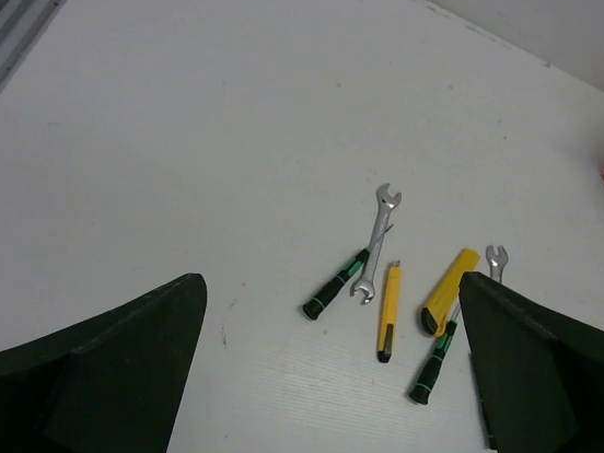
- Splitting the photo into two halves along a vertical line through the gripper, is the yellow cutter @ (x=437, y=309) missing from the left or right part?
- left
- To move the yellow cutter closer to the middle of the picture, which way would it have to go, left or right?
- left
